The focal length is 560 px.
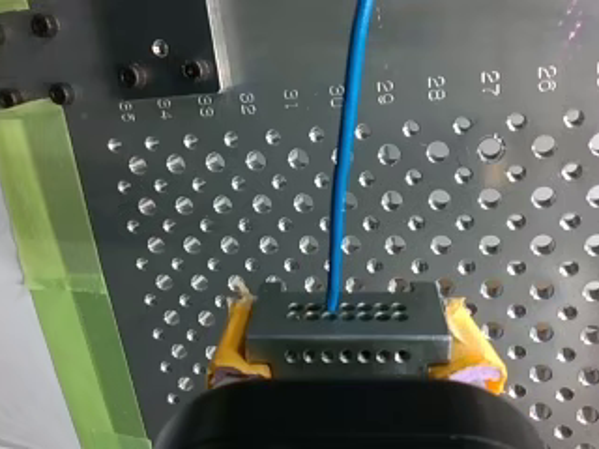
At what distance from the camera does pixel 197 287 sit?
285 mm

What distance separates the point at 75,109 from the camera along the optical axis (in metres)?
0.273

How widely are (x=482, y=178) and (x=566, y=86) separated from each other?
4.5cm

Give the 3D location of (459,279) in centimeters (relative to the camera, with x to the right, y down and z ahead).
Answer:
(6.9, 2.4, 23.8)

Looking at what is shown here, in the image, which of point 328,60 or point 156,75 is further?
point 156,75

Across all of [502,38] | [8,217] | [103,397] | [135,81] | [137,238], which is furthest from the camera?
[103,397]

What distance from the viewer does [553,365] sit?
0.237 metres

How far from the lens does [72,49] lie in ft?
0.864

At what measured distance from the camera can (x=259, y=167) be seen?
0.828 feet

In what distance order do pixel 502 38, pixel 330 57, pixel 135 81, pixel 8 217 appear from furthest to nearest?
pixel 8 217, pixel 135 81, pixel 330 57, pixel 502 38

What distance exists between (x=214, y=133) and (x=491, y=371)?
0.179 metres

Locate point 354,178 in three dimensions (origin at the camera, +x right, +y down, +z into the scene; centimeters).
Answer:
(2.4, -2.0, 23.9)

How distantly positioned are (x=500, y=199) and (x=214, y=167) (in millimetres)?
126

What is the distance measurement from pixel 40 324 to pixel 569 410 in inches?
11.04

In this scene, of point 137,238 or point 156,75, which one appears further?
point 137,238

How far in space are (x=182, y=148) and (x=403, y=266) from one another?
0.371 feet

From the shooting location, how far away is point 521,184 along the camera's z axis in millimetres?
218

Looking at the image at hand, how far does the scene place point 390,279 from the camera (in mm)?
249

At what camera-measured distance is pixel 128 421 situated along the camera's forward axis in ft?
1.089

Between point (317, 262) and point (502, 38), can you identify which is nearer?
point (502, 38)

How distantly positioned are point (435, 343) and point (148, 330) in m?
0.229

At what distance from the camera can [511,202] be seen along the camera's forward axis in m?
0.221

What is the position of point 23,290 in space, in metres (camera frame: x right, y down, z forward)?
(-0.152, 0.037, 0.323)
